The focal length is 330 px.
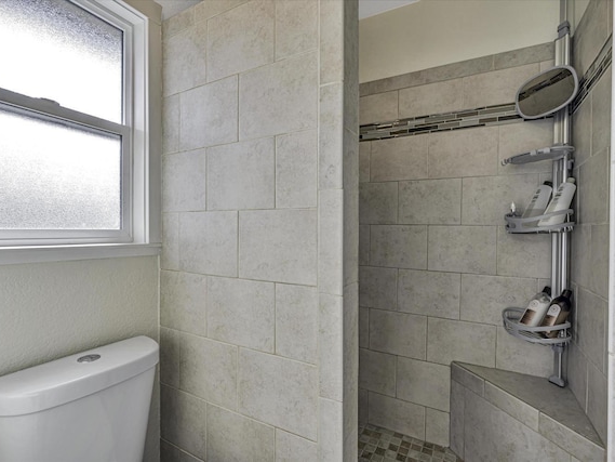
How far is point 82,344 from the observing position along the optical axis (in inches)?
46.0

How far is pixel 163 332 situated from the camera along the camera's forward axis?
1407 mm

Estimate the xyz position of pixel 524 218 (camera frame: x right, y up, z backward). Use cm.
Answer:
(97, 6, -143)

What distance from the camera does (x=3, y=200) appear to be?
105 centimetres

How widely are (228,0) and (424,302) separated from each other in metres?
1.67

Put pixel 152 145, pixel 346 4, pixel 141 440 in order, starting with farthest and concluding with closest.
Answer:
1. pixel 152 145
2. pixel 141 440
3. pixel 346 4

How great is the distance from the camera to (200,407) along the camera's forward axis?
1288mm

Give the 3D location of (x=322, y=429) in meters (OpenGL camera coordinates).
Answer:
(0.05, -0.60, -0.98)

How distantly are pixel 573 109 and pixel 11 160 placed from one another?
2169 mm

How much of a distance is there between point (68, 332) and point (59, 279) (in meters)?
0.19

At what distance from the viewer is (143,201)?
1.36m

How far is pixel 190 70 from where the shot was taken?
1306 mm

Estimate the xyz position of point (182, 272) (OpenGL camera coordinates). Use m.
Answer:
(-0.51, -0.17, -1.34)

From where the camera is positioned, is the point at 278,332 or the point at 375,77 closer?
the point at 278,332

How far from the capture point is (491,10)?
1.63 meters

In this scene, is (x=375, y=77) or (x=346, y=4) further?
(x=375, y=77)

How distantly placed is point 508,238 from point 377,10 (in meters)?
1.50

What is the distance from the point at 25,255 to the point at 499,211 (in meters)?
1.92

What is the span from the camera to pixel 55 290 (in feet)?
3.62

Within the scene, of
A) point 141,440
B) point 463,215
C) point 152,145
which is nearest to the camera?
point 141,440

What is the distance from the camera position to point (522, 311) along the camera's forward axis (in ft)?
5.09

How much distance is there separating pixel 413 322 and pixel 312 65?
4.74 ft

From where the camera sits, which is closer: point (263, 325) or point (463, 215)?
point (263, 325)
